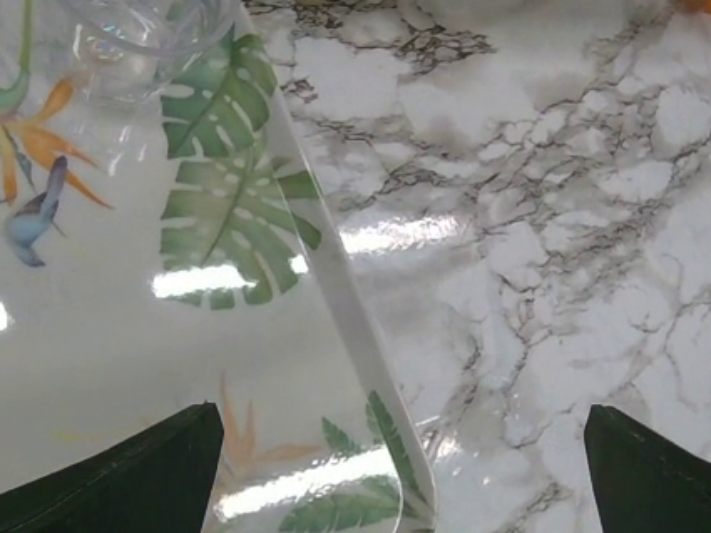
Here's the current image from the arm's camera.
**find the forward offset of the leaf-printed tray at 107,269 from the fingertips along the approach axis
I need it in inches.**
4.2 inches.

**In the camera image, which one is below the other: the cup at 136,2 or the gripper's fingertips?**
The gripper's fingertips.

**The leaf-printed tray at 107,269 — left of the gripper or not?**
Yes.

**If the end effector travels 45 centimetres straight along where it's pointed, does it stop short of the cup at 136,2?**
No.

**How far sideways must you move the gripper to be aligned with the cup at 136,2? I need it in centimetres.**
Left 11.6 centimetres.

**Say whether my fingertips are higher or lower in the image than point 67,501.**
Higher.

